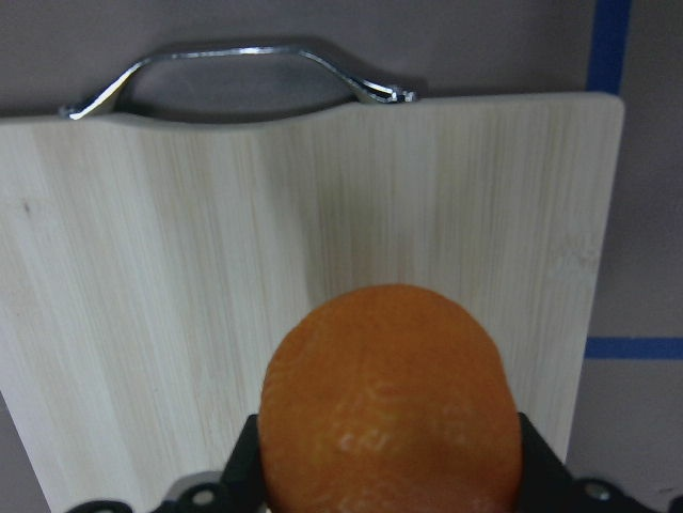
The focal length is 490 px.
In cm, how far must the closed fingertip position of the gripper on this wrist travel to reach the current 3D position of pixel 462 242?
6.9

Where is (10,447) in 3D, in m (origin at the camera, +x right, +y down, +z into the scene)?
(-0.167, 0.094, 0.246)

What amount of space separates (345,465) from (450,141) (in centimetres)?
9.9

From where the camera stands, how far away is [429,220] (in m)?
0.16

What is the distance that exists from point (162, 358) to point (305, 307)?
66 mm

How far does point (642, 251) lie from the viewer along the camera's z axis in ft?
0.55

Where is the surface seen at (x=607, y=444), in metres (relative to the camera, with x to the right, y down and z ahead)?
(0.109, 0.076, 0.204)

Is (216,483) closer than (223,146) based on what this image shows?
Yes

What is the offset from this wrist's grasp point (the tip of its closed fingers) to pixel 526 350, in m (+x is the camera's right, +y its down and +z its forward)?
(0.054, -0.024, 0.019)

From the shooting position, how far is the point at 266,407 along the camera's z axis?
0.401ft

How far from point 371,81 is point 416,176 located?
33 mm

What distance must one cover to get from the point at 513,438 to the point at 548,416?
0.08m

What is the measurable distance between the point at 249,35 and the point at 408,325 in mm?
103

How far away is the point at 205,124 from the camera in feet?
0.55

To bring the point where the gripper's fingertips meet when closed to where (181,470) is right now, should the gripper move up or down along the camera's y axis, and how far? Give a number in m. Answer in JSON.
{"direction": "down", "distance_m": 0.039}

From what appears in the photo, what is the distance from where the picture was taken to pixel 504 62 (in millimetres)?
149

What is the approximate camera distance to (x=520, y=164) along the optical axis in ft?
0.50

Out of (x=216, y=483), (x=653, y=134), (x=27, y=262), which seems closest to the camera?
(x=216, y=483)

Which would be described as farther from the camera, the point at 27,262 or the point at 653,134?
the point at 27,262

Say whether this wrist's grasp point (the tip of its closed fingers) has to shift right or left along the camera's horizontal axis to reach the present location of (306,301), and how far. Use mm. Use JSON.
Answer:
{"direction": "left", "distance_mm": 26}

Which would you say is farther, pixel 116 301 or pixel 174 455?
pixel 174 455

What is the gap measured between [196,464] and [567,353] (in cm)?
16.4

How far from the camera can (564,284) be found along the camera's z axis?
0.17 metres

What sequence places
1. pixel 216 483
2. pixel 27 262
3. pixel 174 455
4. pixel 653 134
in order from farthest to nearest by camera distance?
pixel 174 455, pixel 27 262, pixel 653 134, pixel 216 483

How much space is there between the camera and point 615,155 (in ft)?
0.49

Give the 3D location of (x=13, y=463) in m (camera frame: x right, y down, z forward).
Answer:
(-0.169, 0.105, 0.251)

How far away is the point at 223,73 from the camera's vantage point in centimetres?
16.0
